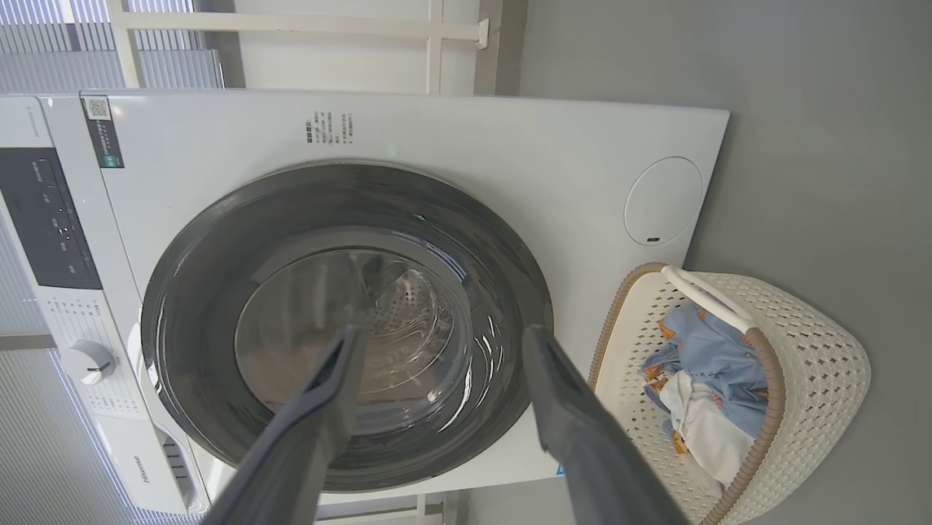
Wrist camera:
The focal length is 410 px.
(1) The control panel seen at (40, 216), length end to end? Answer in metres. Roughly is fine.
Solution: 0.14 m or so.
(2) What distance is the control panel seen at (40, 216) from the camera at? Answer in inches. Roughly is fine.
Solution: Looks like 15 in.
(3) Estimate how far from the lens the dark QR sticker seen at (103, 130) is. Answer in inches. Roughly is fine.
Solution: Maybe 14 in.
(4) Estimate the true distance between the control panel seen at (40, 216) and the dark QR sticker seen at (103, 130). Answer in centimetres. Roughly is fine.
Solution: ~11 cm
